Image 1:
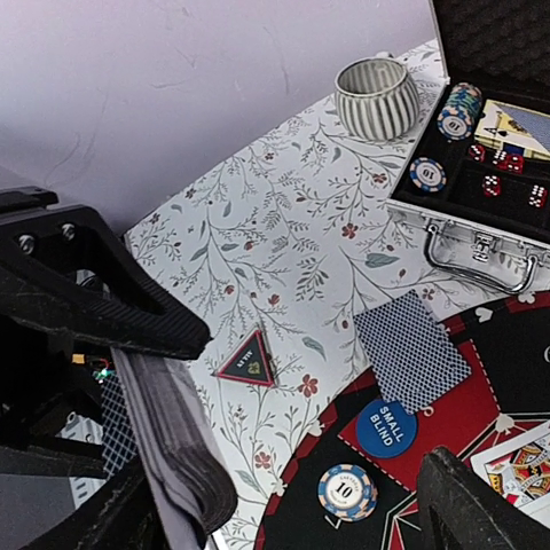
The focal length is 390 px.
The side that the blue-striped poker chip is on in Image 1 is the right.
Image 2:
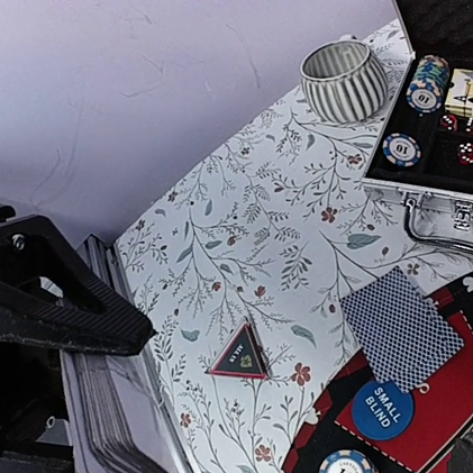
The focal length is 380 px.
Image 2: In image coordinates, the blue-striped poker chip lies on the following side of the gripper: right.
